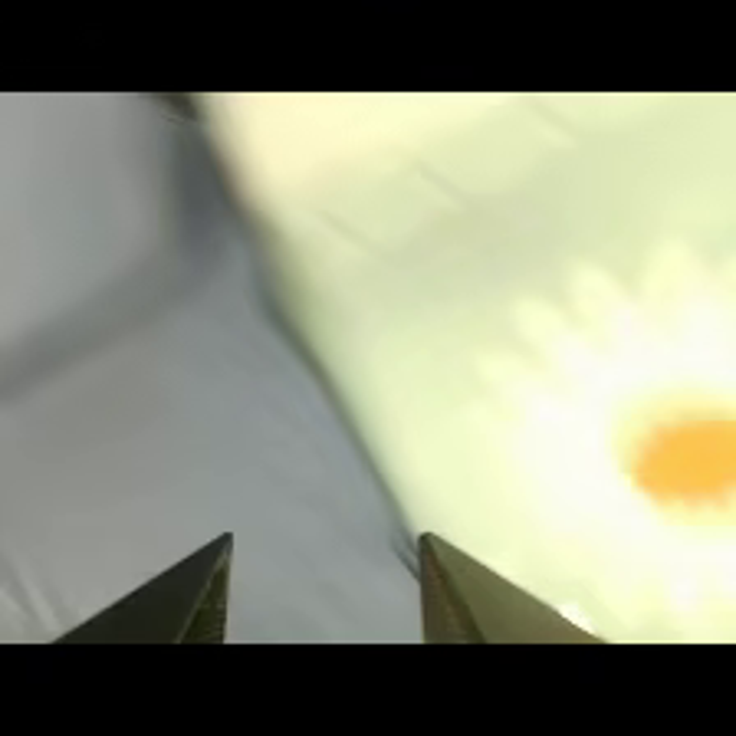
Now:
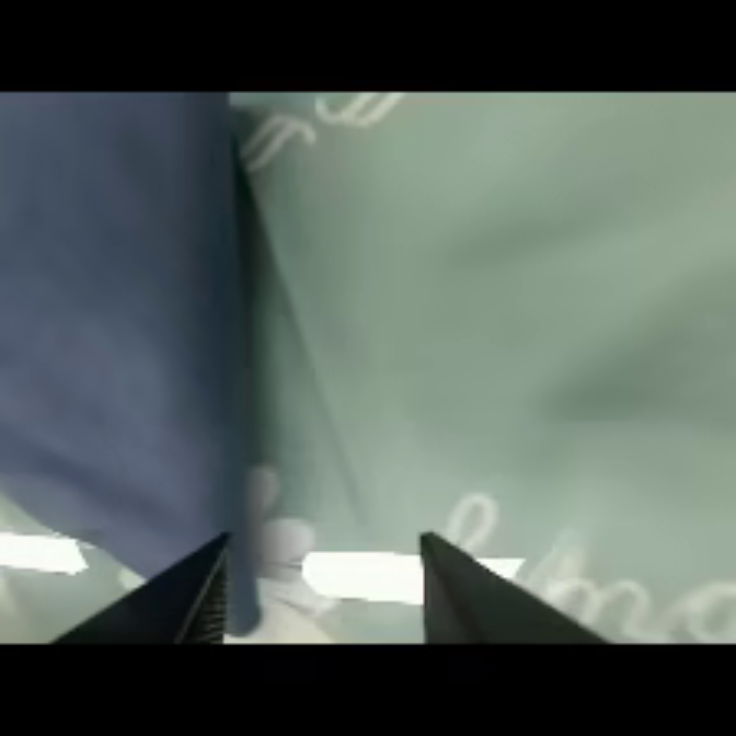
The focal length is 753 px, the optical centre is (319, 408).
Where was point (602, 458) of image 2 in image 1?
[289, 475]
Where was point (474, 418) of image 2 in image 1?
[235, 469]
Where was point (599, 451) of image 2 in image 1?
[286, 472]
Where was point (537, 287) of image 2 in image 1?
[234, 396]
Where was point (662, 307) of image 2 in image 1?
[279, 396]
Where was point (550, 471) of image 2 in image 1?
[273, 488]
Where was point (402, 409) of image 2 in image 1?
[206, 472]
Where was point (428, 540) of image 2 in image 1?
on the gripper
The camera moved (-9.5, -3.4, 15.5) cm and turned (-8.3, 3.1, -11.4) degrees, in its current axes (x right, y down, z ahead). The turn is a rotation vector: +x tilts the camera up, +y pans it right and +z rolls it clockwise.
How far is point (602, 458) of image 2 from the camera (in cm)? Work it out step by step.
In image 1: (289, 475)
Lens distortion: small
With the camera's turn undone = (289, 475) rotated by (8.3, -3.1, 11.4) degrees = (246, 355)
Parallax in x = 246 − 602 = -356 px
Pixels from centre = 246 − 319 = -73 px
Depth = (focal length × move right − pixels from centre × move ahead) ÷ parallax = (753 × (-9.5) − (-73) × 15.5) ÷ (-356) = (-7153.5 − (-1131.5)) ÷ (-356) = -6022 ÷ (-356) = 16.9 cm
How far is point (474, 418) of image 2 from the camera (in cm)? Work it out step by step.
In image 1: (235, 469)
Lens distortion: small
With the camera's turn undone = (235, 469) rotated by (8.3, -3.1, 11.4) degrees = (194, 338)
Parallax in x = 194 − 474 = -280 px
Pixels from centre = 194 − 319 = -125 px
Depth = (focal length × move right − pixels from centre × move ahead) ÷ parallax = (753 × (-9.5) − (-125) × 15.5) ÷ (-280) = (-7153.5 − (-1937.5)) ÷ (-280) = -5216 ÷ (-280) = 18.6 cm
